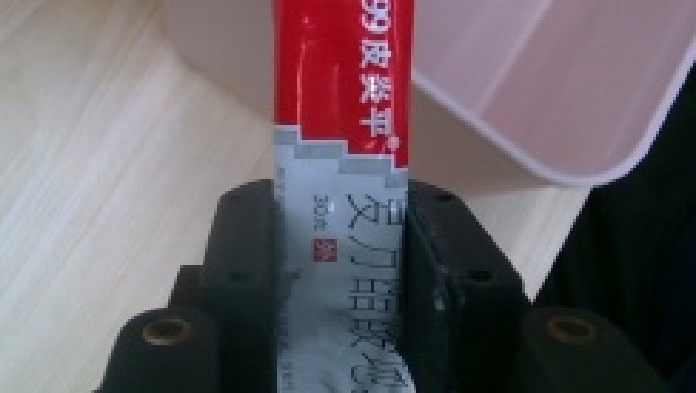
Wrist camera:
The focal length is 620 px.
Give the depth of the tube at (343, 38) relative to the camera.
I'd say 9.3 centimeters.
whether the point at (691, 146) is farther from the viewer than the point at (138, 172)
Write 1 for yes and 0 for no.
1
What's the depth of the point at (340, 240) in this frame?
It's about 9.7 centimeters away.
